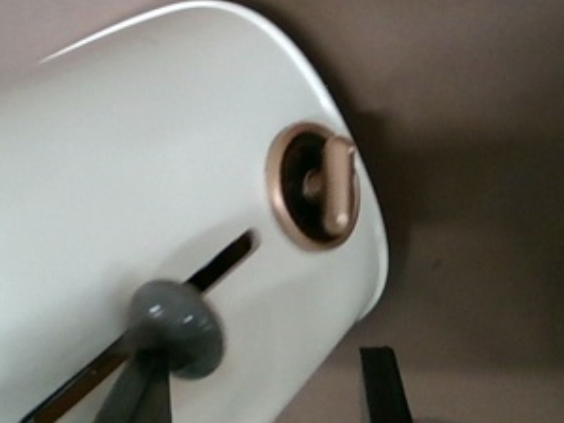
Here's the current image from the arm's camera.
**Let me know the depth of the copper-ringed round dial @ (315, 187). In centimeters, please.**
~21.0 cm.

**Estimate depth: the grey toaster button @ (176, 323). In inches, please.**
~6.3 in.

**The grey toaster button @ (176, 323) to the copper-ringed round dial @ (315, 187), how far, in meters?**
~0.067 m.

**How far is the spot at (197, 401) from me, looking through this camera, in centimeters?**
~17.1 cm.

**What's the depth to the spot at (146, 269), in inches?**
~6.6 in.

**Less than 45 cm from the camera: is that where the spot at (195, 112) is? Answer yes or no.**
Yes.

